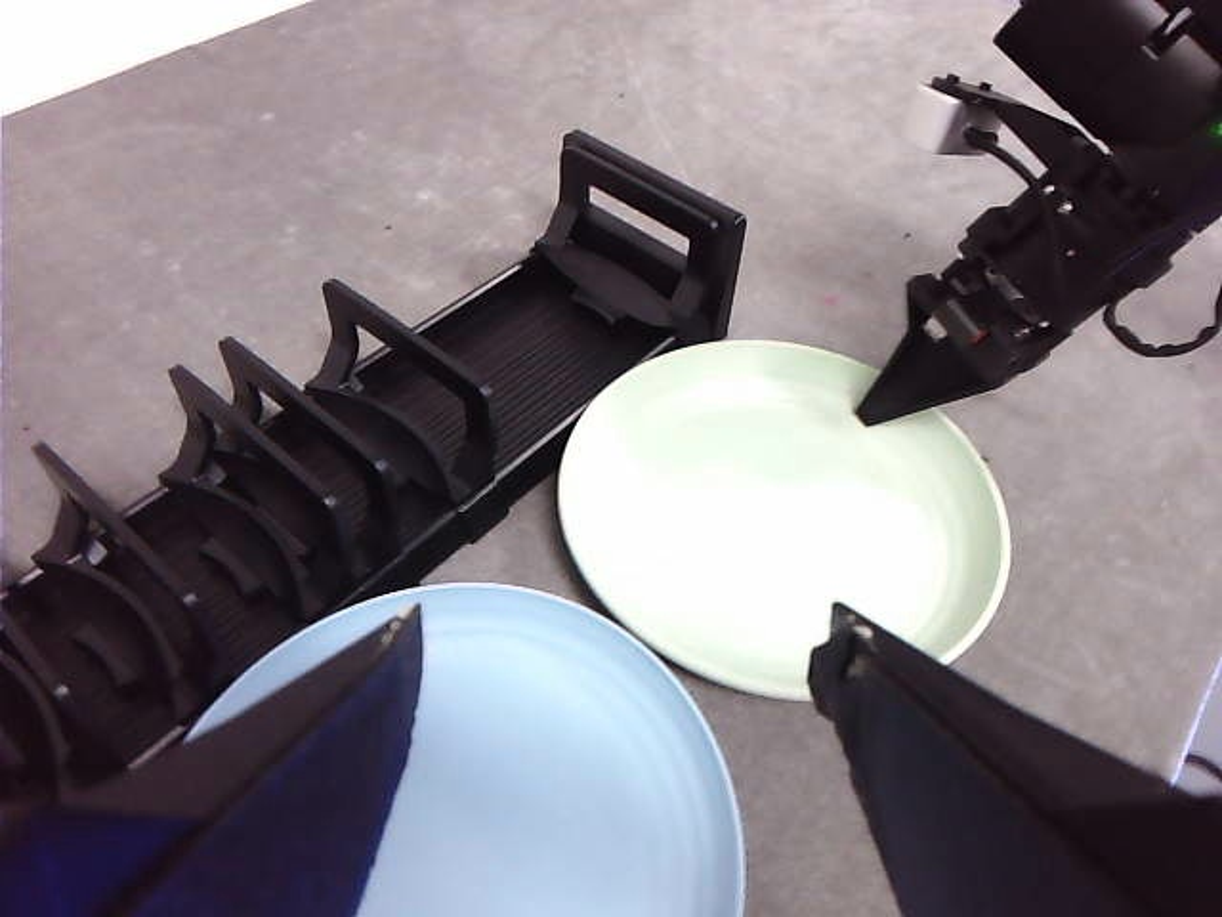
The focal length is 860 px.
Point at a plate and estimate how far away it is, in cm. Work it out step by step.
Position in the image: (732, 505)
Edge pixels: (596, 398), (968, 643)
Size in pixels = √((968 − 596)² + (643 − 398)²) = 445 px
Real size ≈ 19.8 cm
Depth = focal length × real size / size in pixels = 860 × 19.8 / 445 = 38.3 cm
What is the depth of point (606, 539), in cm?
38.5
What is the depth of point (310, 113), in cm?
60.4
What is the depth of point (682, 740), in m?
0.327
